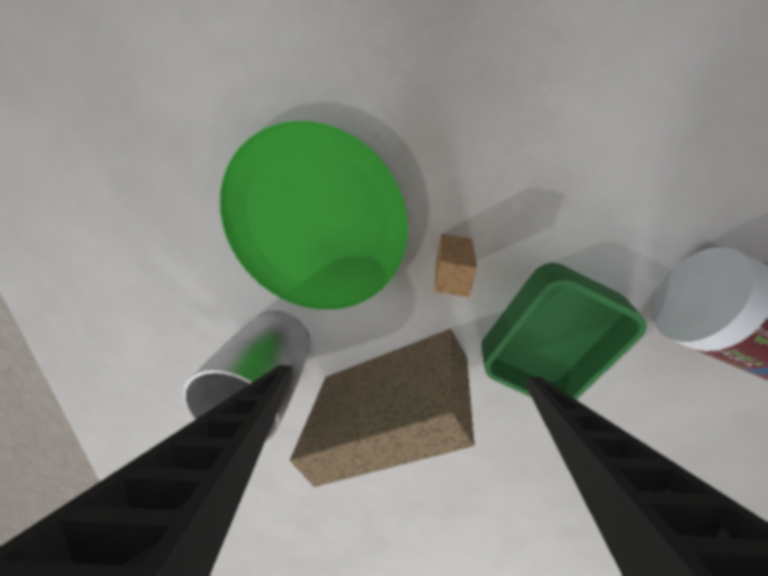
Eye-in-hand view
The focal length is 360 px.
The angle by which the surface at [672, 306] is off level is 90 deg.
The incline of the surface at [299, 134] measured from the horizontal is 29 deg.
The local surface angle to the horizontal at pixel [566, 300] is 0 deg.
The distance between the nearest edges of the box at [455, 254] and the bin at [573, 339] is 49 mm.
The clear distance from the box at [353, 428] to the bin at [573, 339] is 15 mm.
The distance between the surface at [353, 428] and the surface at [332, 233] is 154 mm.
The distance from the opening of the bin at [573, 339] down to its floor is 26 mm.
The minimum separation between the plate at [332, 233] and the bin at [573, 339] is 98 mm.
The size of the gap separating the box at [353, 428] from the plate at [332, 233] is 63 mm.
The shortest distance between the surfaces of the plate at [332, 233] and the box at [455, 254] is 25 mm.
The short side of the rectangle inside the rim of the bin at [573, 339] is 74 mm.
